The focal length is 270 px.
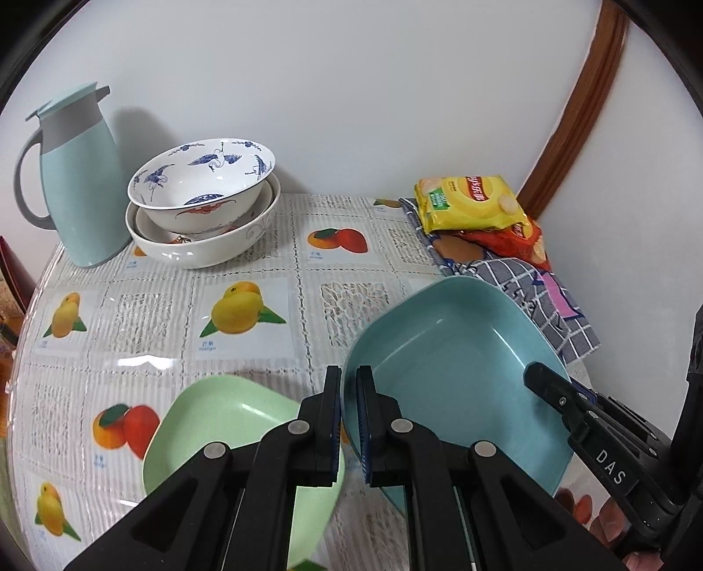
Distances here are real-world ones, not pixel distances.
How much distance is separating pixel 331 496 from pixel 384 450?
0.466 feet

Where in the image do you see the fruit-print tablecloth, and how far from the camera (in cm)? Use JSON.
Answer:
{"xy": [246, 316], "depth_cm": 26.0}

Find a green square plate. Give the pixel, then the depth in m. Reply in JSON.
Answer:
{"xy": [229, 422], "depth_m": 0.193}

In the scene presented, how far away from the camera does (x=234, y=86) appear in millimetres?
253

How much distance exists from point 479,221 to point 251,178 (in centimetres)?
33.6

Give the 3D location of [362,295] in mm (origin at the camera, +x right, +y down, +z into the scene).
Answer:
(18, -12, 315)

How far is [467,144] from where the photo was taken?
0.411 meters

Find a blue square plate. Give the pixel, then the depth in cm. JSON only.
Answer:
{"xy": [453, 369], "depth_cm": 15.2}

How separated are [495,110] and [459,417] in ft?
1.725

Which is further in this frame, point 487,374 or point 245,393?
point 245,393

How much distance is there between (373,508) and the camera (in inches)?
7.25

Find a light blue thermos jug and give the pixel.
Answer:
(75, 185)

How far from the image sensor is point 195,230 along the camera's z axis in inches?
9.30

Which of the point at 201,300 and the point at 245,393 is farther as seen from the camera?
the point at 201,300

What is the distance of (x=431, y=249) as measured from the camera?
15.58 inches

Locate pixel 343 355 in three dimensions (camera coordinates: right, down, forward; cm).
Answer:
(-0.3, 5.0, 26.6)

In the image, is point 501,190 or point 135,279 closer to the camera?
point 135,279

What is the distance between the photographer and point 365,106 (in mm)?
328

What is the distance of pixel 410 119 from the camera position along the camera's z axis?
35.7cm

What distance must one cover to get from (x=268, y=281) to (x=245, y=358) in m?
0.094

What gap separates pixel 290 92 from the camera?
0.285 meters
